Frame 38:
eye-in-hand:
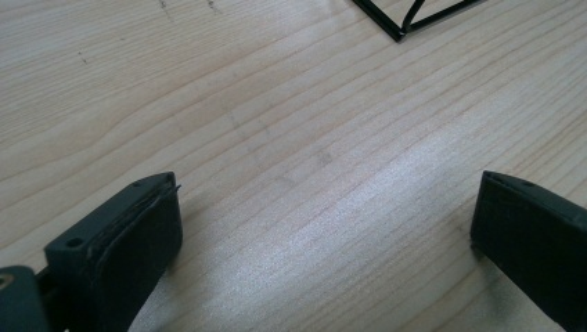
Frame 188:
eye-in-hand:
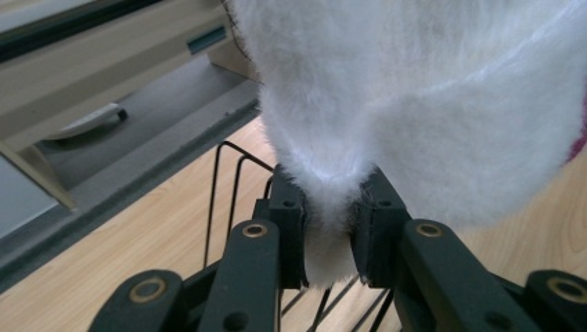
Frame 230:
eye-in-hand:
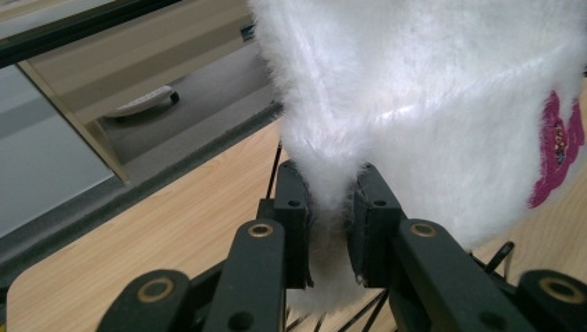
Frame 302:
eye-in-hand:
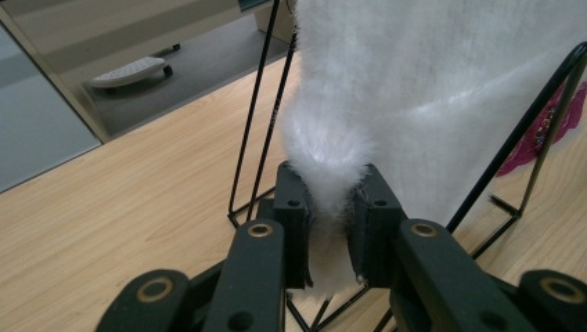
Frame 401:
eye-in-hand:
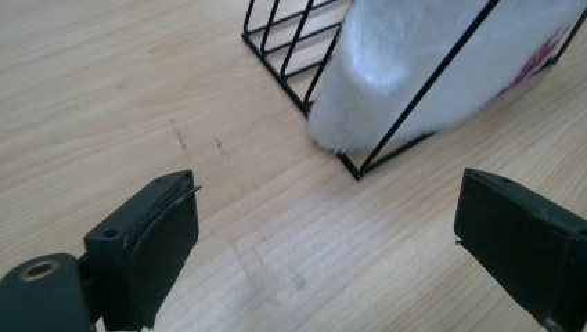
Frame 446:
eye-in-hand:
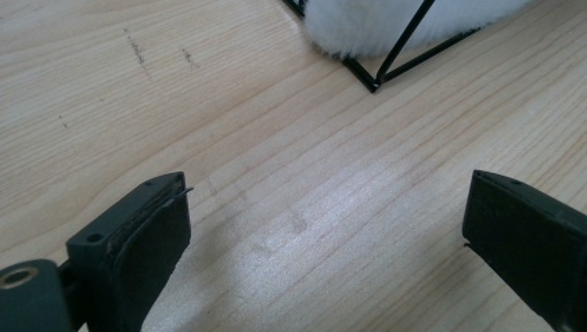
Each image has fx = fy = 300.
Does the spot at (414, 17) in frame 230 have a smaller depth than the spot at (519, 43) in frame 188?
no
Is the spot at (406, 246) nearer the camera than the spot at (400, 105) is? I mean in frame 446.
yes
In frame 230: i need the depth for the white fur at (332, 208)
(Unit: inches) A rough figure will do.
4 inches
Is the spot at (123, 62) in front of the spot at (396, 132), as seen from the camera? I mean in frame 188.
no
